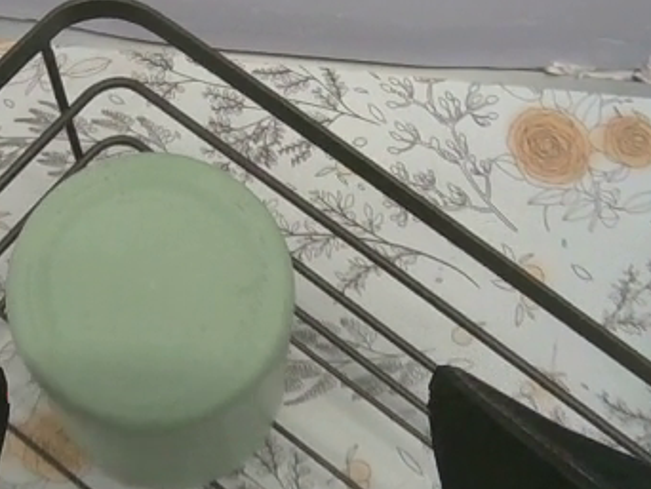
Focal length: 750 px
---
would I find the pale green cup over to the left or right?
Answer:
Left
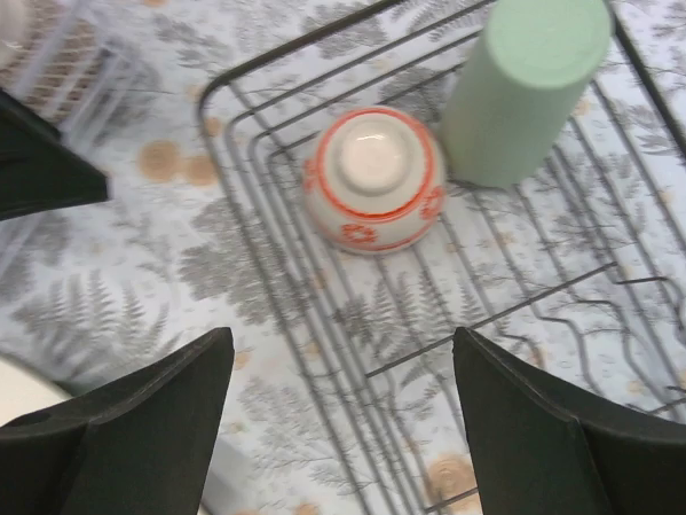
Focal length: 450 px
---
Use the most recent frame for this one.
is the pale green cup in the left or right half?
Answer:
Right
